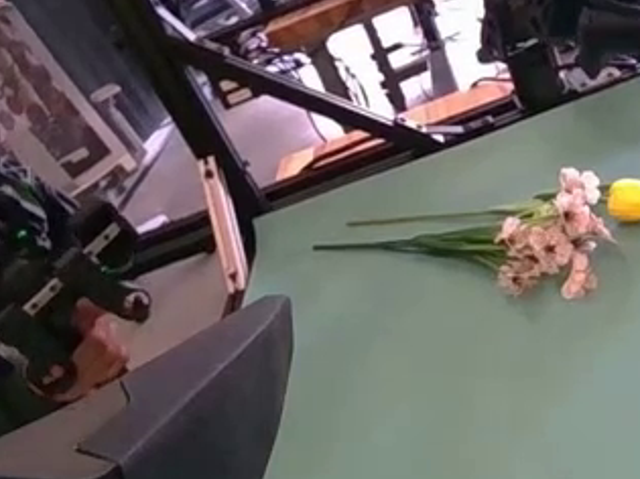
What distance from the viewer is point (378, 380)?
0.50m

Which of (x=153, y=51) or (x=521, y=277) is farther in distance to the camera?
(x=153, y=51)

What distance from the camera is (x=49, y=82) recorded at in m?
3.31

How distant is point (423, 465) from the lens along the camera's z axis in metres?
0.42

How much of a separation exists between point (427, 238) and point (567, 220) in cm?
14.8

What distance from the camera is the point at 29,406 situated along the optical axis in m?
0.51

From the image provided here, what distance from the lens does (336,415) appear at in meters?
0.49

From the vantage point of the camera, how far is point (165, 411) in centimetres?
7.2

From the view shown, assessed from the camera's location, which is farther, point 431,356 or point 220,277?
point 220,277

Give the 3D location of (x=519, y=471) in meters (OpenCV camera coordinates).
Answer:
(0.116, 0.137, 0.378)

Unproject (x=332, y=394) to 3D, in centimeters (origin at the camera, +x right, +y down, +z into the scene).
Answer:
(1.1, 11.7, 51.0)

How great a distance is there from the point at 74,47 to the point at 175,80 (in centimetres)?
348.1

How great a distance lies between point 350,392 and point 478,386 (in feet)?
0.34

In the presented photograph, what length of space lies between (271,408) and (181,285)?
70.4 cm

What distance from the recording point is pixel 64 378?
501mm

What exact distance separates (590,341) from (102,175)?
104.37 inches

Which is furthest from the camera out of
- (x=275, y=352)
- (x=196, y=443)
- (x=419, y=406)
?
(x=419, y=406)

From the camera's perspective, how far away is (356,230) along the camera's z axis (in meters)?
0.69

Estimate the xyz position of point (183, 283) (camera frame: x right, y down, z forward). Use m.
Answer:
(-0.149, 0.049, 0.791)

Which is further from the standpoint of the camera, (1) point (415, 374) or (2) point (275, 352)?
(1) point (415, 374)

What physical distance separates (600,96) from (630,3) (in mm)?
217

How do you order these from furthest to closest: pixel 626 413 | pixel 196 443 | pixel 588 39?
pixel 588 39 > pixel 626 413 > pixel 196 443

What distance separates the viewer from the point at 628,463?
0.35m
